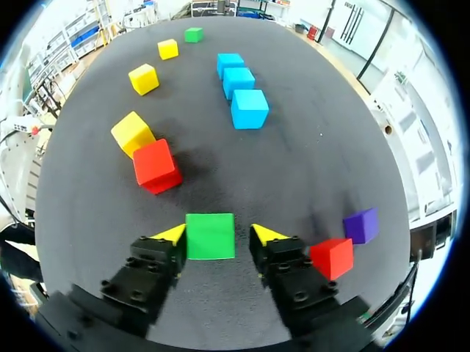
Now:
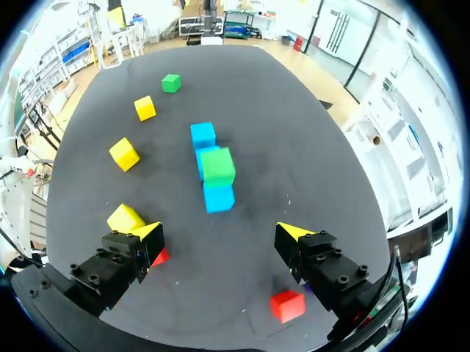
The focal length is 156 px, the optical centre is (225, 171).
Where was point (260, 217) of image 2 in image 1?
[295, 140]
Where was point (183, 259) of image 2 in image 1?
[203, 182]
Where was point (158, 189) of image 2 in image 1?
[178, 107]
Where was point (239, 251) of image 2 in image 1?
[275, 174]
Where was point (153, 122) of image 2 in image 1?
[175, 61]
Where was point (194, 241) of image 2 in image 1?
[219, 158]
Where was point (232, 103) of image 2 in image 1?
[255, 52]
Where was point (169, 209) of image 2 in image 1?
[189, 124]
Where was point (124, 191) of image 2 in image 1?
[137, 112]
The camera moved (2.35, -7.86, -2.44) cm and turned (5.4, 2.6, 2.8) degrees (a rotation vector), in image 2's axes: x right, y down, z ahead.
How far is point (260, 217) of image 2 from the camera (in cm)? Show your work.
Match in image 1: (295, 140)
Lens distortion: too large to triangulate
Estimated depth ~ 18.1 cm
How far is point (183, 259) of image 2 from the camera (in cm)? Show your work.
Match in image 1: (203, 182)
Lens distortion: too large to triangulate
Estimated depth ~ 15.1 cm
